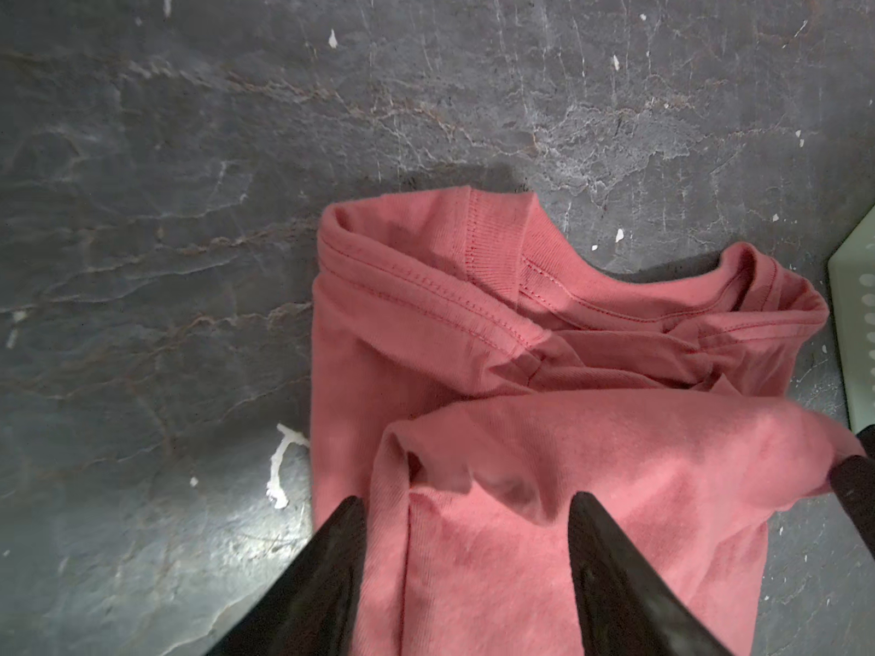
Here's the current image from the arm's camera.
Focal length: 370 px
### Across and up/down, how far is the salmon cloth at (599,455) from where the TCP is pointing in inches? Return JSON. Use signs: + is right and down.
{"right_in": 1.6, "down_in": -0.1}

### how far is the salmon cloth at (599,455) in front of gripper along the direction its pointing
[inches] Return JSON.
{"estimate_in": 0.8}

